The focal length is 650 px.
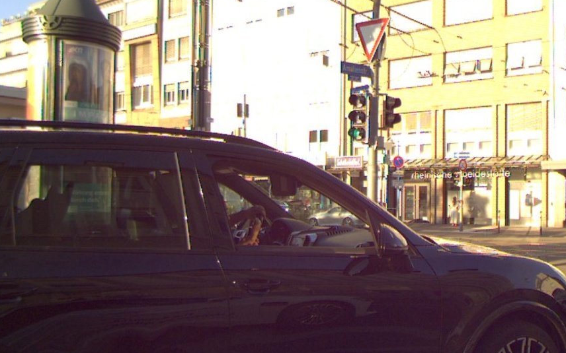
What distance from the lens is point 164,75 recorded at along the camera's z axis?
52050mm

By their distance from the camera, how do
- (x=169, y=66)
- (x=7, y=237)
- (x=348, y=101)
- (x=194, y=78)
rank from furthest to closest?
(x=169, y=66)
(x=194, y=78)
(x=348, y=101)
(x=7, y=237)

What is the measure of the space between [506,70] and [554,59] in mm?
2660

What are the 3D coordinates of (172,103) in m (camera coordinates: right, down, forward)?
(-8.21, -5.33, 51.12)

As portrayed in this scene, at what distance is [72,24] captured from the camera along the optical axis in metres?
12.0

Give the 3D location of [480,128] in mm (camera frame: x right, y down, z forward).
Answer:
(10787, -2511, 34513)

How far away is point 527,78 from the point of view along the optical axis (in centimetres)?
3253

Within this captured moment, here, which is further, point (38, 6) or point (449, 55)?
point (449, 55)

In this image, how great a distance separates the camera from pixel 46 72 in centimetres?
1189

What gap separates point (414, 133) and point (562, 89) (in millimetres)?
9003

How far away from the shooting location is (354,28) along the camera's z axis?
11445mm

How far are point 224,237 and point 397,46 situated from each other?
116ft

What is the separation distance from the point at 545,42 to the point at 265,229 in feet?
104

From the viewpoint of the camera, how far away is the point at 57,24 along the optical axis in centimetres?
1191

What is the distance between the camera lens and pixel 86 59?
12.2 m

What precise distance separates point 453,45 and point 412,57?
2.83 metres

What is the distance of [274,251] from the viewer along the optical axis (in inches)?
125

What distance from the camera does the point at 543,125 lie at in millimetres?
31989

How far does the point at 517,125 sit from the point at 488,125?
66.9 inches

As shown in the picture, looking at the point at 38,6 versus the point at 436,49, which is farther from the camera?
the point at 436,49

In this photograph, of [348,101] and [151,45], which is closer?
[348,101]

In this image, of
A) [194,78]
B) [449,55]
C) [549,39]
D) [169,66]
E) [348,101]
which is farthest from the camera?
[169,66]

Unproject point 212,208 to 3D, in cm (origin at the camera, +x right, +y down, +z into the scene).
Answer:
(-43, 19, 415)
